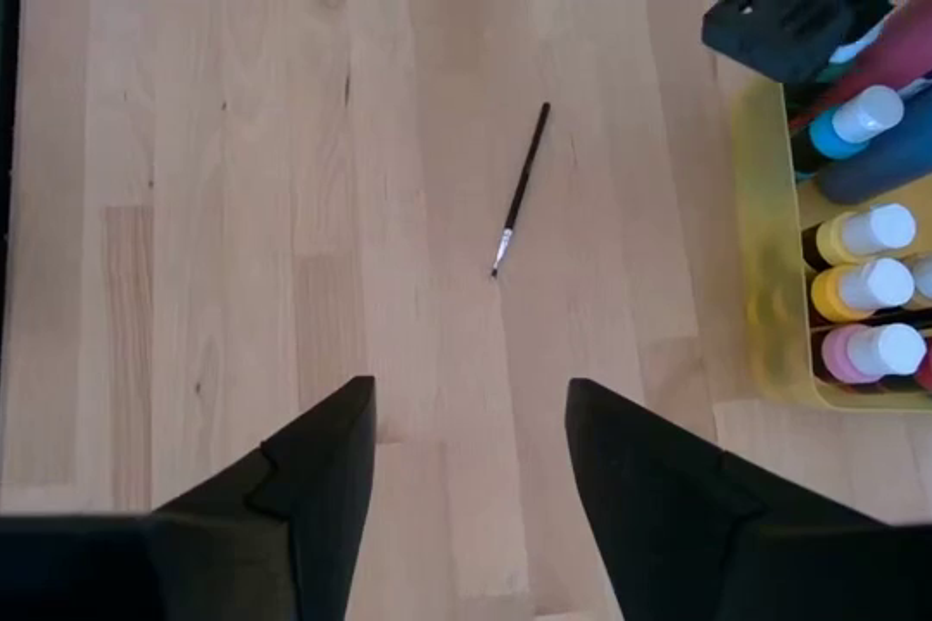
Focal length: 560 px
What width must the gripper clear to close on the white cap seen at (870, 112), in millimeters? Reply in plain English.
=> I'd estimate 24 millimeters.
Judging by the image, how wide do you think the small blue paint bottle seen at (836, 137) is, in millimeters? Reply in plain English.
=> My estimate is 31 millimeters.
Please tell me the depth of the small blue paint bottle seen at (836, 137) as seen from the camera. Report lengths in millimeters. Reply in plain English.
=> Looks like 344 millimeters.
